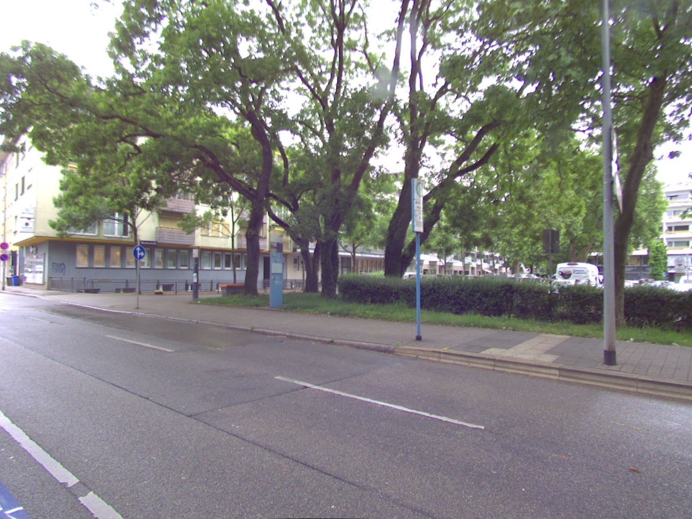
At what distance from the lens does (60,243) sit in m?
31.4

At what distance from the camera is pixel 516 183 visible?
81.1 ft

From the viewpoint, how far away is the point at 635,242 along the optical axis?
55.6 metres

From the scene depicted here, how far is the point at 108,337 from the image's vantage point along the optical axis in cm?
994

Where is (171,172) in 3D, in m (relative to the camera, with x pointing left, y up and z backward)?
(9.74, 4.70, -23.52)

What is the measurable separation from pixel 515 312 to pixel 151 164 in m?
21.0

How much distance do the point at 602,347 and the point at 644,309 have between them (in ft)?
14.3

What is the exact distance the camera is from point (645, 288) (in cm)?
1183

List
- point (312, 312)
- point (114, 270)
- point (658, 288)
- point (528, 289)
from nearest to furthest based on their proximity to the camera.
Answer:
point (658, 288) < point (528, 289) < point (312, 312) < point (114, 270)

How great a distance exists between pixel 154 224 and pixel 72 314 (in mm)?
22440

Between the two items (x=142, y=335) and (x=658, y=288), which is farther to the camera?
(x=658, y=288)

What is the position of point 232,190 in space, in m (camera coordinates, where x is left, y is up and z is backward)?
(6.38, 3.77, -23.85)

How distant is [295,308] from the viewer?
15602 millimetres

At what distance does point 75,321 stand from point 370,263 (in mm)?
55115

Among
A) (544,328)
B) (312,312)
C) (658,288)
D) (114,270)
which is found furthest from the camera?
(114,270)

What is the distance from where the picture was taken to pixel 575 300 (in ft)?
42.4

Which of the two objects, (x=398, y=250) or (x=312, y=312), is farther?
(x=398, y=250)

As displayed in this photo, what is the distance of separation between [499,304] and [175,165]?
1640 cm

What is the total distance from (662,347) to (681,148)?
11.7 metres

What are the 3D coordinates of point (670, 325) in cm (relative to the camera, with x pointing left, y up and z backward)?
(-815, -162, -1138)

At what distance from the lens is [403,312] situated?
13.9m

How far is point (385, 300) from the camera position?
16268 millimetres

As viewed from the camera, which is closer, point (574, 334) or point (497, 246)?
point (574, 334)
